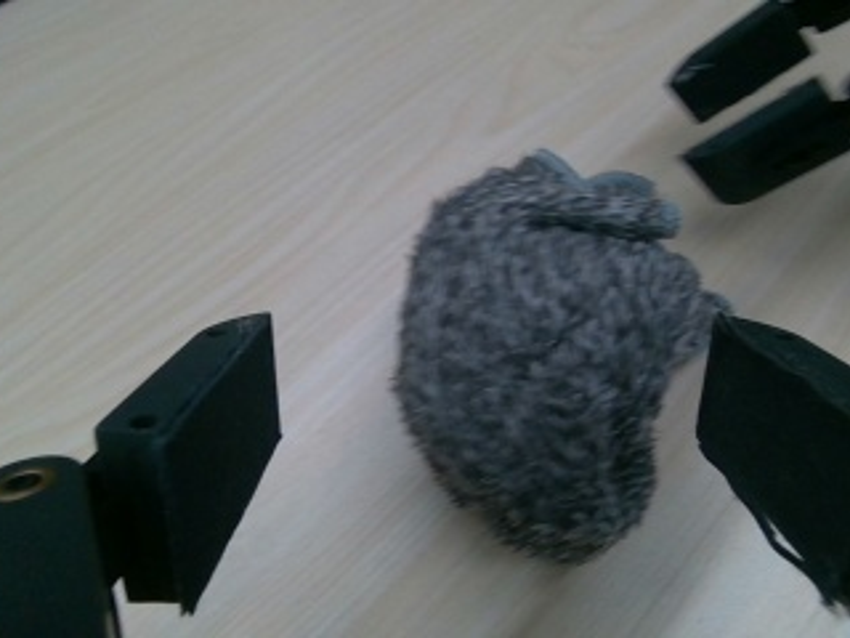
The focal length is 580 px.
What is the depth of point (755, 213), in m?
0.225
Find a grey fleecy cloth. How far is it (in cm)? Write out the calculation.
Pixel: (556, 312)
Opposite edges: (407, 292), (660, 396)
Size in the image = √((660 − 407)² + (396 − 292)²) = 274 px
Actual size ≈ 7.0 cm
Depth = focal length × actual size / size in the image = 580 × 7.0 / 274 = 14.8 cm
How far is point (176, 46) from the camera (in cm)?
33.9
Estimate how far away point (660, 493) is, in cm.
17.1
